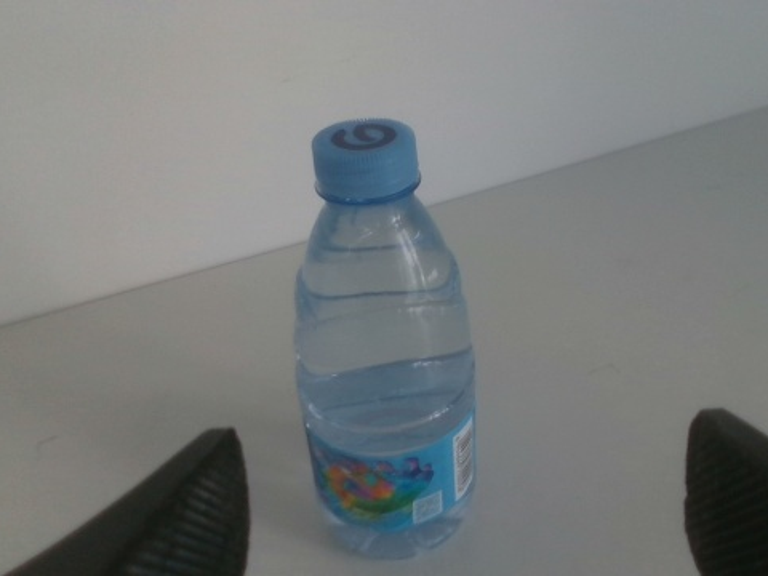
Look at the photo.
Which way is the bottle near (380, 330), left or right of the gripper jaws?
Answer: left
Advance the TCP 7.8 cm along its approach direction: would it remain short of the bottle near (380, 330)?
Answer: yes
